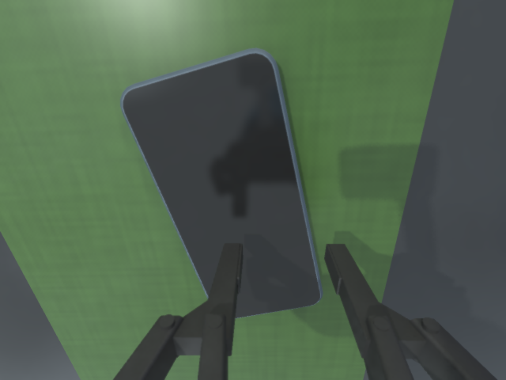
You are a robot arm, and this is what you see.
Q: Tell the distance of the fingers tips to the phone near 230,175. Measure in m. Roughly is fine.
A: 0.04 m
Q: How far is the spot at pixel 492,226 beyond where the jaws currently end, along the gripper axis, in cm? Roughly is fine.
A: 3 cm
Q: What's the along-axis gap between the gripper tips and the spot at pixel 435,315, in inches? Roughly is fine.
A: 1 in
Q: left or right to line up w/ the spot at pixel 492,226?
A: Right
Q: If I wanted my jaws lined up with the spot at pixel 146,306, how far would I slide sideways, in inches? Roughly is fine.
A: 4 in to the left
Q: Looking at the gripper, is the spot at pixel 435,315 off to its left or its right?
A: Right
